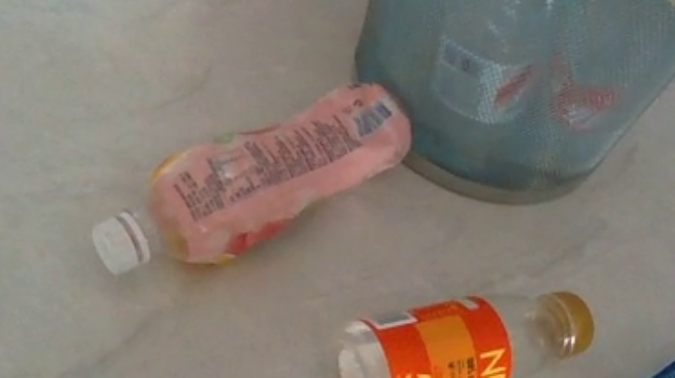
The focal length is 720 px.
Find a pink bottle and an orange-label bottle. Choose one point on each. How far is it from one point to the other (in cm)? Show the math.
Pink bottle: pixel (228, 195), depth ~ 39.6 cm
Orange-label bottle: pixel (446, 349), depth ~ 37.1 cm
Difference across the image ~ 14.3 cm
Depth difference = 39.6 - 37.1 = 2.5 cm
Distance = sqrt(difference across the image**2 + depth difference**2) = sqrt(14.3**2 + 2.5**2) = 14.5 cm
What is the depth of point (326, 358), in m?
0.416
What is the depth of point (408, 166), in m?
0.522
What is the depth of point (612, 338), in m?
0.475
